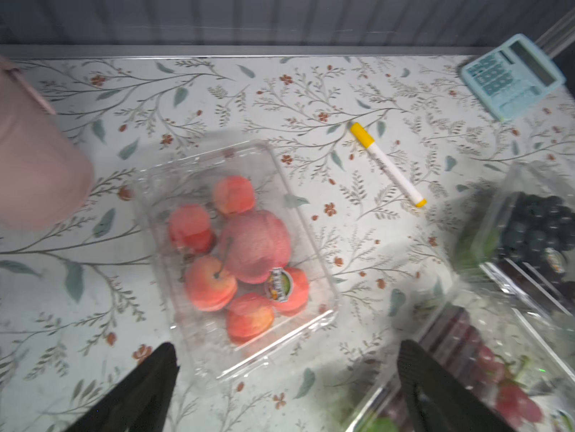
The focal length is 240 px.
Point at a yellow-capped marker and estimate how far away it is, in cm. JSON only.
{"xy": [358, 131], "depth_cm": 33.6}
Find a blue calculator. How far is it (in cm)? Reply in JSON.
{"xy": [512, 77], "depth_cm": 43.6}
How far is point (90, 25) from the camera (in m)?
0.312
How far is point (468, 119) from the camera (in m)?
0.410
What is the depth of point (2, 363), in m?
0.195
